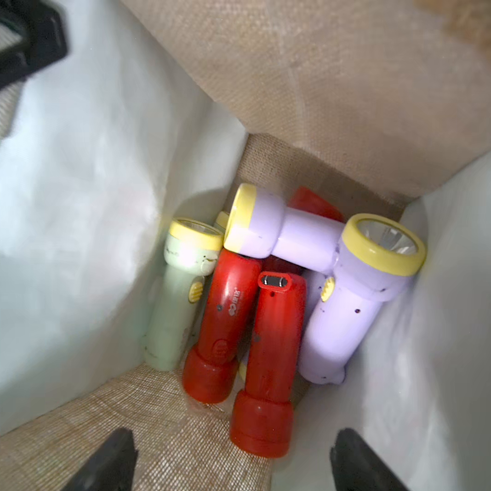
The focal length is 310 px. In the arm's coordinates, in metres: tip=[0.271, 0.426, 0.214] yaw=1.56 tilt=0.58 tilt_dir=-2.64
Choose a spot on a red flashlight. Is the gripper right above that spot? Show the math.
Red flashlight: at (261, 422)
Where the gripper would land: (294, 357)
Offset right in the picture ≈ -0.019 m
Offset up in the picture ≈ -0.037 m
Picture right, in the arm's axes = (cos(yaw), sin(yaw)) = (cos(1.56), sin(1.56)) = (0.011, 1.000)
Picture up, in the arm's axes = (-sin(yaw), cos(yaw)) = (-1.000, 0.011)
Move = offset right × picture right + offset up × picture up = -0.019 × (0.011, 1.000) + (-0.037) × (-1.000, 0.011) = (0.037, -0.019) m
Goal = tip + move = (0.271, 0.426) + (0.037, -0.019) = (0.308, 0.407) m
Length of the move = √(0.037² + (-0.019)²) = 0.042 m
Lined up (within 0.02 m)? 0.042 ≥ 0.02, so no
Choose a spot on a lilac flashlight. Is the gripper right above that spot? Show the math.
Lilac flashlight: at (368, 255)
Where the gripper would land: (294, 357)
Offset right in the picture ≈ 0.044 m
Offset up in the picture ≈ 0.060 m
Picture right, in the arm's axes = (cos(yaw), sin(yaw)) = (cos(1.56), sin(1.56)) = (0.011, 1.000)
Picture up, in the arm's axes = (-sin(yaw), cos(yaw)) = (-1.000, 0.011)
Move = offset right × picture right + offset up × picture up = 0.044 × (0.011, 1.000) + 0.060 × (-1.000, 0.011) = (-0.060, 0.045) m
Goal = tip + move = (0.271, 0.426) + (-0.060, 0.045) = (0.211, 0.471) m
Length of the move = √((-0.060)² + 0.045²) = 0.075 m
Lined up (within 0.02 m)? 0.075 ≥ 0.02, so no
